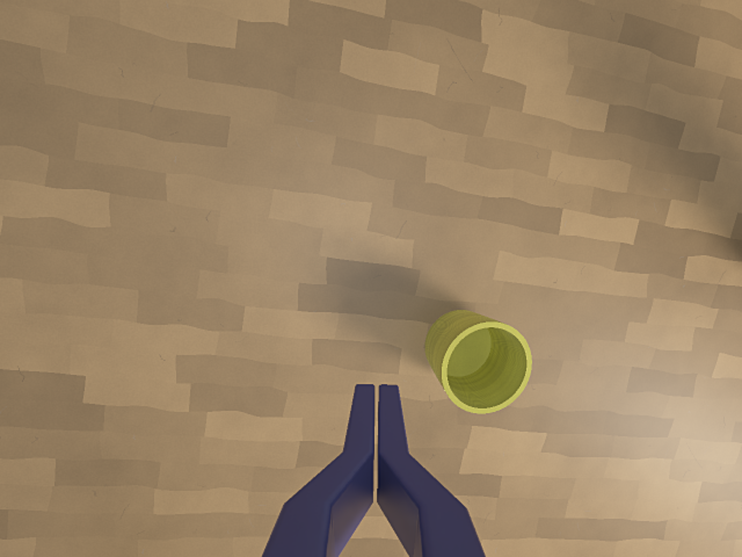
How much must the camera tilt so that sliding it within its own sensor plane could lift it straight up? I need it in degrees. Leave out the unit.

76

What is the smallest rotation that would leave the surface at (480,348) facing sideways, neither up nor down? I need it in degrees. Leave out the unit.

90

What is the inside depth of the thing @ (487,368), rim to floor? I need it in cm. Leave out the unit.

3.6

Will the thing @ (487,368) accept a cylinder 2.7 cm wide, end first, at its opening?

Yes

